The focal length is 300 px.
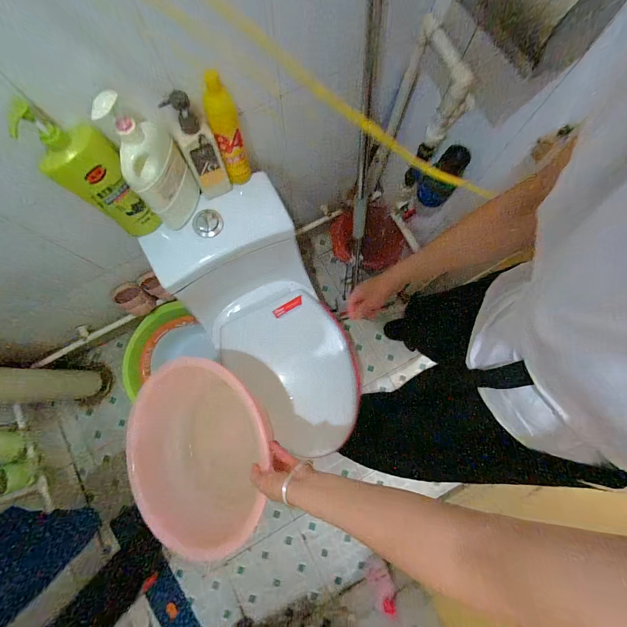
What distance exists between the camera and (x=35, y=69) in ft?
1.367

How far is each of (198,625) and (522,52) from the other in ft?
6.037

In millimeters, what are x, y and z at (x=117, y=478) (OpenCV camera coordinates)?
(-781, 659, 1198)

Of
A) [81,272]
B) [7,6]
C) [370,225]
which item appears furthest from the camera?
[370,225]

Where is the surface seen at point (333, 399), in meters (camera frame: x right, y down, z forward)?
(0.057, 0.253, 0.882)

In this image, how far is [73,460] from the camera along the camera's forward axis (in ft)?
3.689

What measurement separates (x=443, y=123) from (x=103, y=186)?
0.724m

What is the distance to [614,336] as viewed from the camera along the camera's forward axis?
21.1 cm

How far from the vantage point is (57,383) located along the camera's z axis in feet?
3.753

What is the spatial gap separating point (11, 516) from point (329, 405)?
690 mm

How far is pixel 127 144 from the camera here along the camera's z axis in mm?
508

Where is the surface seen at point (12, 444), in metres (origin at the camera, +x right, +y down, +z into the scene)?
(-1.008, 0.440, 1.007)

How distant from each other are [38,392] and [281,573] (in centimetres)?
111.9

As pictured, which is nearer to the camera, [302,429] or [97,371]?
[302,429]

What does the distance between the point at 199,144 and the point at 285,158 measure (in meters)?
0.368

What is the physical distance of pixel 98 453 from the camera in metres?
1.192

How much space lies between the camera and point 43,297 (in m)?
0.890

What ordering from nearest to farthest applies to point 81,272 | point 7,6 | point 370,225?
1. point 7,6
2. point 81,272
3. point 370,225

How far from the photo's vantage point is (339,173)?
102.7 cm

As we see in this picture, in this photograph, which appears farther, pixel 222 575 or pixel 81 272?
pixel 222 575

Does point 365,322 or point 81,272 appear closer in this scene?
point 81,272

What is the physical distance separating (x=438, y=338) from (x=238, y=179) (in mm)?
729

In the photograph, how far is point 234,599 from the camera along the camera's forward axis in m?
1.135
